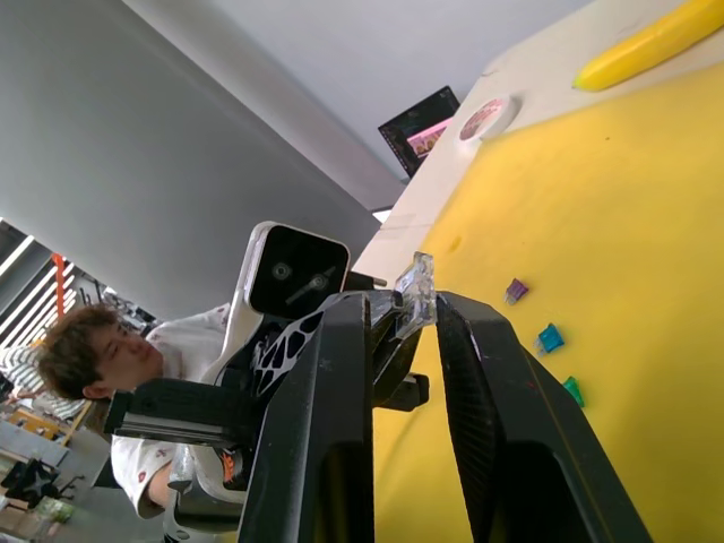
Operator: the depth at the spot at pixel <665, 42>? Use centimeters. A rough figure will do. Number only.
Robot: 40
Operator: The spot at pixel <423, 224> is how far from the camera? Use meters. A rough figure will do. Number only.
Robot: 0.61
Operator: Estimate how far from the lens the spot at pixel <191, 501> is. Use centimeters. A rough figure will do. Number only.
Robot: 25
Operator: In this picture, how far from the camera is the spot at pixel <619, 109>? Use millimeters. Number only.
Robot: 389
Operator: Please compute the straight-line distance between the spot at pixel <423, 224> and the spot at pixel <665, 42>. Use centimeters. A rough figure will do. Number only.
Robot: 32
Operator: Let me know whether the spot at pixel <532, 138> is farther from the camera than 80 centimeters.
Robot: nope
